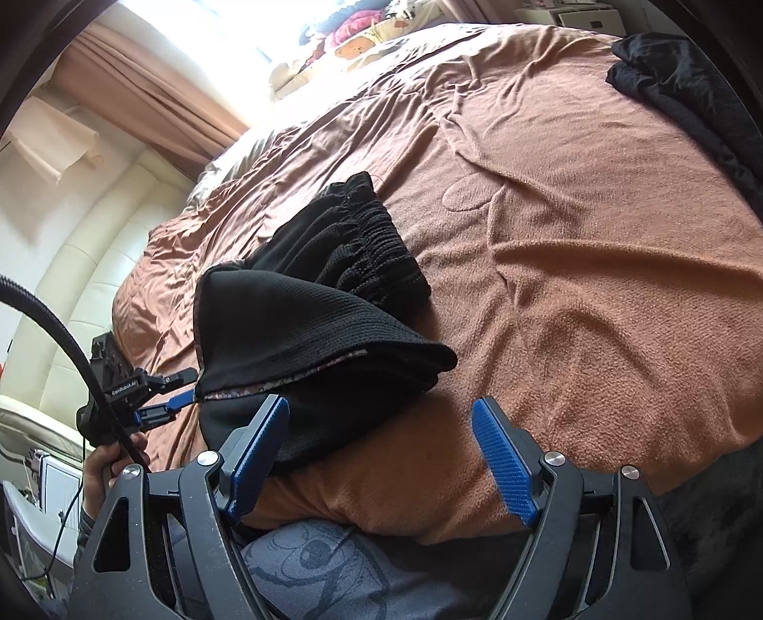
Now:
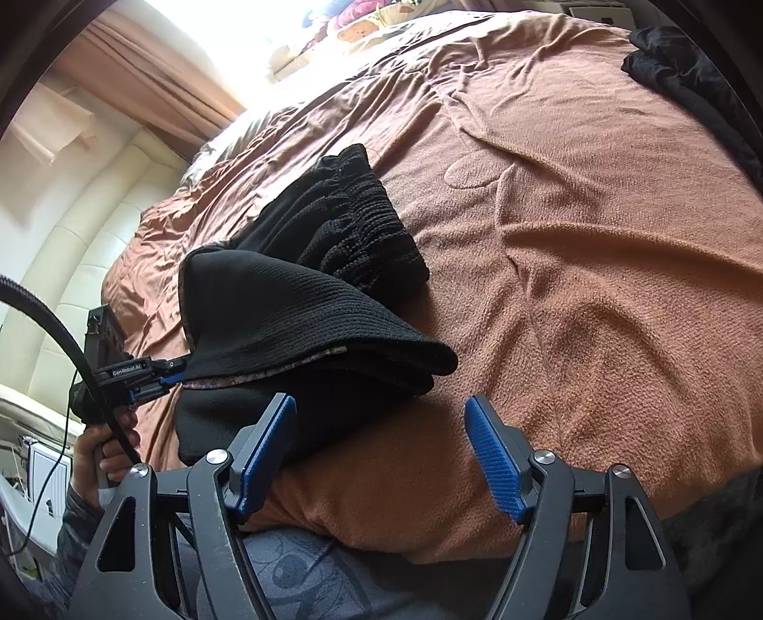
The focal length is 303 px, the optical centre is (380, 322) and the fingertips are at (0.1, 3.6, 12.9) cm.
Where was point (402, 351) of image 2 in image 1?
[412, 353]
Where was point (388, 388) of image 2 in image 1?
[399, 387]
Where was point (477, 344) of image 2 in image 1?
[473, 348]
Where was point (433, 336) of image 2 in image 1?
[436, 341]
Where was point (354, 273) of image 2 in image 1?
[366, 292]
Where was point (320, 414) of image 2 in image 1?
[341, 412]
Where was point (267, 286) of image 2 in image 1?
[288, 305]
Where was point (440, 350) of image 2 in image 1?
[444, 352]
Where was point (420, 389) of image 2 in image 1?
[428, 384]
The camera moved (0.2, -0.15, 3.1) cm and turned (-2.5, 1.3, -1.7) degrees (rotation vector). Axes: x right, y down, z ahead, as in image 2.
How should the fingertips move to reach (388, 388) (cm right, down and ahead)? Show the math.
In image 1: (399, 387)
Lens distortion: too large to triangulate
Depth by eye ≈ 16.3 cm
Right of the camera = (x − centre x) × depth ÷ focal length = (388 − 380) × 16.3 ÷ 303 = 0.4 cm
Down from the camera = (y − centre y) × depth ÷ focal length = (388 − 322) × 16.3 ÷ 303 = 3.6 cm
From the fingertips = (right, down, depth) − fingertips = (0.4, 3.6, 16.3) − (0.1, 3.6, 12.9) = (0.3, 0.0, 3.4) cm
Between the fingers? no
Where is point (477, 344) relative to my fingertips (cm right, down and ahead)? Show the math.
In image 1: (473, 348)
Lens distortion: small
Without the rotation = (473, 348) rotated by (2.5, -1.3, 1.7) degrees = (465, 337)
Disparity in x = 465 − 477 = -12 px
Pixels from centre = 465 − 380 = 85 px
Depth = (focal length × move right − pixels from centre × move ahead) ÷ disparity = (303 × 0.2 − 85 × 3.1) ÷ (-12) = (60.6 − 263.5) ÷ (-12) = -202.9 ÷ (-12) = 16.9 cm
Right of the camera ≈ 5.6 cm
Down from the camera ≈ 1.3 cm
From the fingertips = (right, down, depth) − fingertips = (5.6, 1.3, 16.9) − (0.1, 3.6, 12.9) = (5.5, -2.3, 4.0) cm
Between the fingers? no
